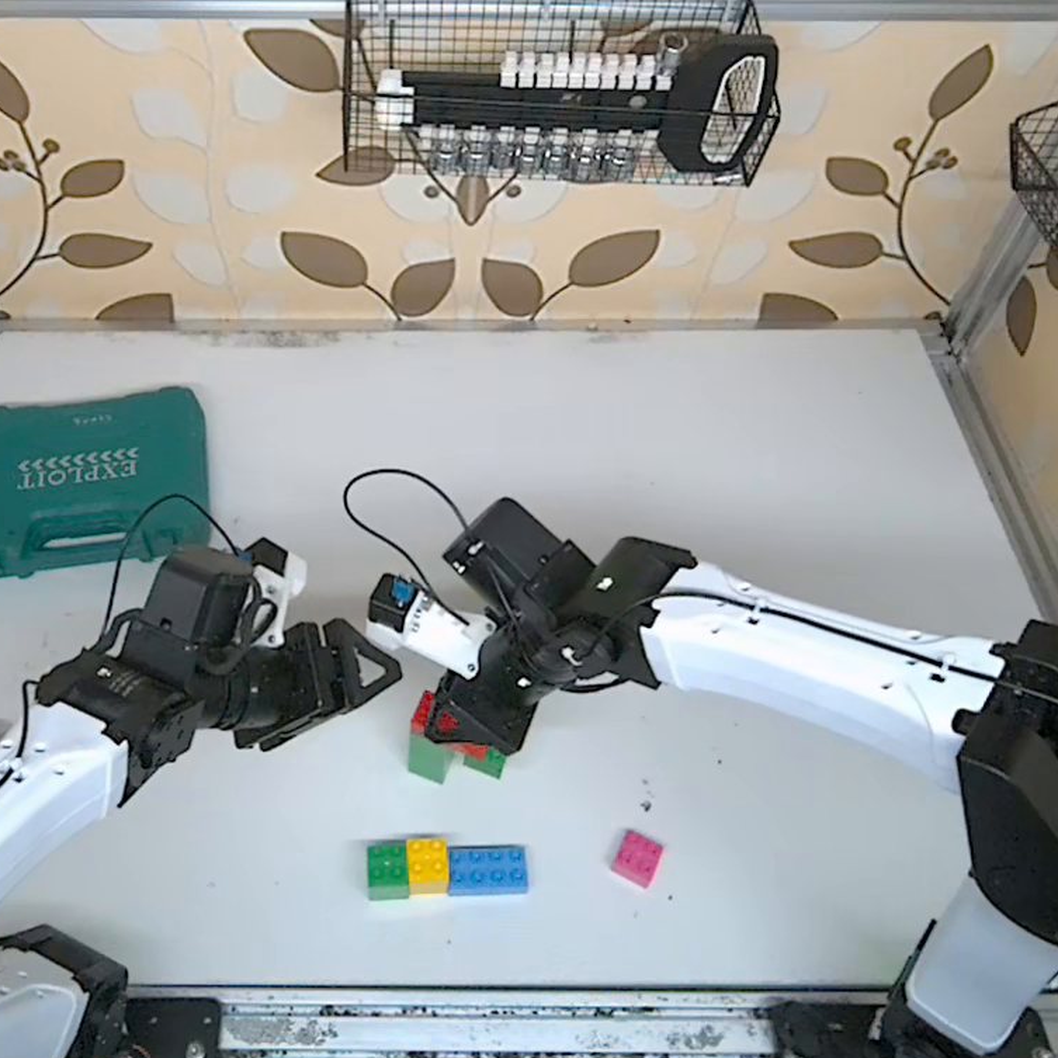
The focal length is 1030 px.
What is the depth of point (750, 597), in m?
0.572
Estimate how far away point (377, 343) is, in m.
1.223
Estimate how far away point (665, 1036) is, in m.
0.769
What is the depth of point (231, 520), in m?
1.062
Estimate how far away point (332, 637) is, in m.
0.756
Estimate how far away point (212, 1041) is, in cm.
75.8
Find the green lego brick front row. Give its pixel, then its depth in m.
(385, 861), 0.816 m
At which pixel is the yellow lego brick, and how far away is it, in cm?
(429, 856), 81.6 cm
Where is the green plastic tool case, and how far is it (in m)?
(62, 485), 1.028 m
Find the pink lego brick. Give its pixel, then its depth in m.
(637, 857), 0.830 m
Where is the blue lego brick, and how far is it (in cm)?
(474, 871), 82.7 cm
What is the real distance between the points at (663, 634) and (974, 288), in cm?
84.3
